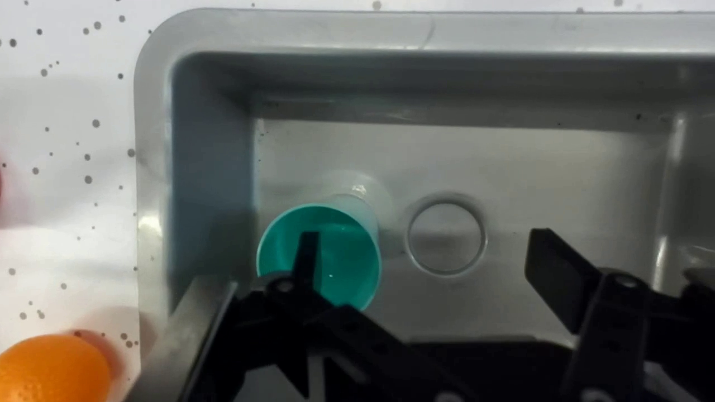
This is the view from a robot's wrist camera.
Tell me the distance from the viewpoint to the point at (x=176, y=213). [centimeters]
16.3 centimeters
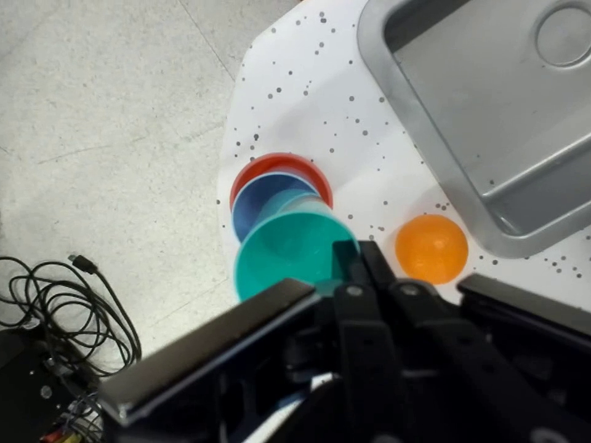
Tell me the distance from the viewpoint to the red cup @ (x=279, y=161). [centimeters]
25.2 centimeters
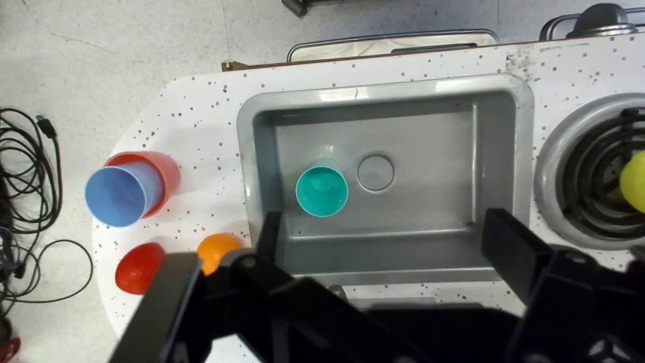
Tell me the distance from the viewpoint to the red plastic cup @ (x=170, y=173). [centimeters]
32.2 centimeters
